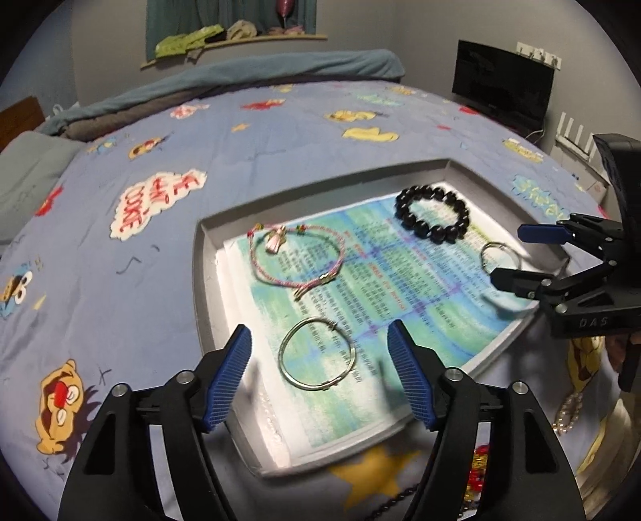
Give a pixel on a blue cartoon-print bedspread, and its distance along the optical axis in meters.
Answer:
[120, 281], 0.182 meters

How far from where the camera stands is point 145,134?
50.1 cm

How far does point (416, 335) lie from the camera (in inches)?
5.81

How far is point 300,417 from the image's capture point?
116 mm

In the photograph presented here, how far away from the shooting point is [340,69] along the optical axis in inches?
33.90

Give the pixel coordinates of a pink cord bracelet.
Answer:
(297,257)

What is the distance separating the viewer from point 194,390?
0.068 meters

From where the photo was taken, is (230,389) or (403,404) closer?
(230,389)

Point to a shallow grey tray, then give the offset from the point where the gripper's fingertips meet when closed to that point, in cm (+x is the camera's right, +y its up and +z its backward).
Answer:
(202, 257), offset (-8.9, 4.1, -4.3)

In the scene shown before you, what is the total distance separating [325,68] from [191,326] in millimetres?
1158

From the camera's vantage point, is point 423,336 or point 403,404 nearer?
point 403,404

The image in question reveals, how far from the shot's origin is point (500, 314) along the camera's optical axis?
0.496 feet

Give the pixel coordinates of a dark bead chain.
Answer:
[385,505]

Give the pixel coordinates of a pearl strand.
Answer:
[567, 413]

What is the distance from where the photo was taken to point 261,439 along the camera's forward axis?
0.105m

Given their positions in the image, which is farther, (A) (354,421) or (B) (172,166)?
(B) (172,166)

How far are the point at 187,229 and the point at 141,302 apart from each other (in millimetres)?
91

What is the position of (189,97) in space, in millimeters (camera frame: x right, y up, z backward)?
(-532, 678, -727)

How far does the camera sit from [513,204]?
0.648 ft

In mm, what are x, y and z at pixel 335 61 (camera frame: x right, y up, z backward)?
(70, 928, -846)

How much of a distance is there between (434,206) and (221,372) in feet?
0.817

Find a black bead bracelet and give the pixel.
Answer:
[435,215]

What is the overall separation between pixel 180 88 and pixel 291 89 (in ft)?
1.545
